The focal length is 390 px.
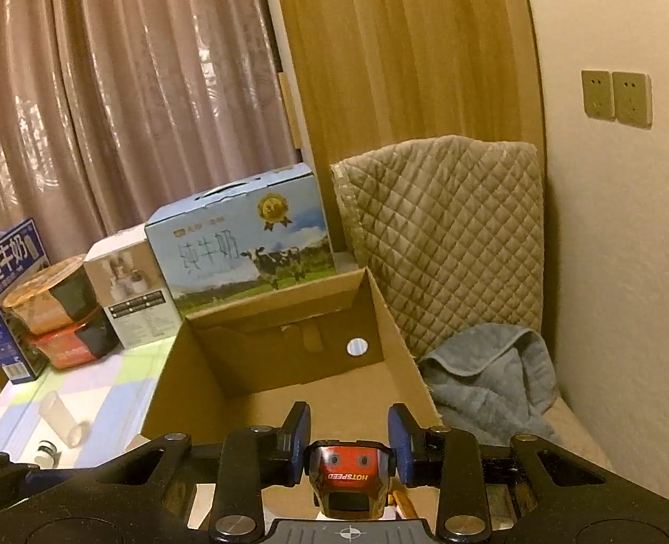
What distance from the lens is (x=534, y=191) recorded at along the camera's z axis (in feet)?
2.327

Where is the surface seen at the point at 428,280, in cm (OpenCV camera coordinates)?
(18.4, 1.5, 75.4)

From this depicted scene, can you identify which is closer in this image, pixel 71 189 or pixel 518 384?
pixel 518 384

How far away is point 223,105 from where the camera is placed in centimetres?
136.9

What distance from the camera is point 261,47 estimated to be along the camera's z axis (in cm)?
131.0

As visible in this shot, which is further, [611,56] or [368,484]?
[611,56]

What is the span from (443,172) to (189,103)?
1135 millimetres

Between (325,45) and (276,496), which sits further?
(325,45)

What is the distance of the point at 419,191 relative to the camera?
0.708 metres

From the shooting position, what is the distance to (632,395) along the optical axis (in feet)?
1.913

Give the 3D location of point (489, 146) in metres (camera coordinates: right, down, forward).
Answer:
(0.295, -0.251, 0.693)

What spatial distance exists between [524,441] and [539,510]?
0.096 ft

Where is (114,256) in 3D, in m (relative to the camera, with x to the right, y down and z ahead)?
(-0.357, -0.034, 0.566)

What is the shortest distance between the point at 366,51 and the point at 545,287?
695 millimetres

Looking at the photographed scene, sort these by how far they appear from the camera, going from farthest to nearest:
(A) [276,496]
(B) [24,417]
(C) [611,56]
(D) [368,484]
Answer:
(B) [24,417]
(C) [611,56]
(A) [276,496]
(D) [368,484]

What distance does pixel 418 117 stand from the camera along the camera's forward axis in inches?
27.66

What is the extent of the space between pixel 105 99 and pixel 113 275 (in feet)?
3.749

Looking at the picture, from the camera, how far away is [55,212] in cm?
142.7

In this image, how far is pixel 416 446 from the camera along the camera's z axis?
93mm

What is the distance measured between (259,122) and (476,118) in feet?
3.306

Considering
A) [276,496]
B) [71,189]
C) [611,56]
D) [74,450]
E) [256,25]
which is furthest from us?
[71,189]

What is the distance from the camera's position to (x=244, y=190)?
0.576 meters

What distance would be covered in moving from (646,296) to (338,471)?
2.288 ft
